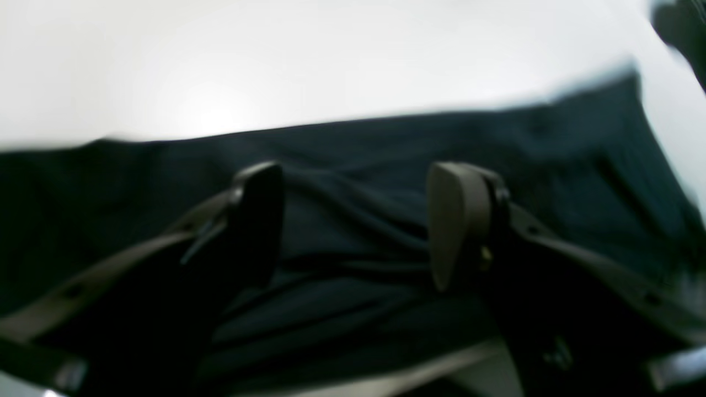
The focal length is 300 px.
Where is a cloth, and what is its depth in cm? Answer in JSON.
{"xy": [349, 318], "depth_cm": 18.9}
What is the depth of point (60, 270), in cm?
16.1
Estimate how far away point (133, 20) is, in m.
0.210
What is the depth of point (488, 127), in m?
0.264
